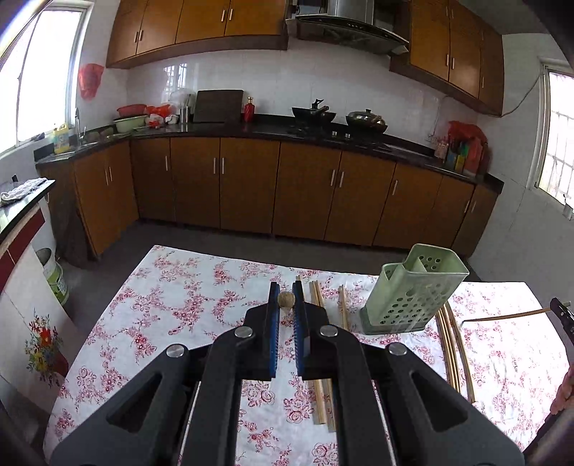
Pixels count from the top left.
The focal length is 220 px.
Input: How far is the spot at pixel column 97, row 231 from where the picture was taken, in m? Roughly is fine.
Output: ~1.1m
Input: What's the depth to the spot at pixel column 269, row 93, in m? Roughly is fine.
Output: ~1.6m
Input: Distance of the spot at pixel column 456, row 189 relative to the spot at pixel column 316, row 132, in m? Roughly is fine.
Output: ~1.2m
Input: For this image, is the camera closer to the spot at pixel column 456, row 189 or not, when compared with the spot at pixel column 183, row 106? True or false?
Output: True
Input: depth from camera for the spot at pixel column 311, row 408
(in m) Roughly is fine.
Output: ~0.2m
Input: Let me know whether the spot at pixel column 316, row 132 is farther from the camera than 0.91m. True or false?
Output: True
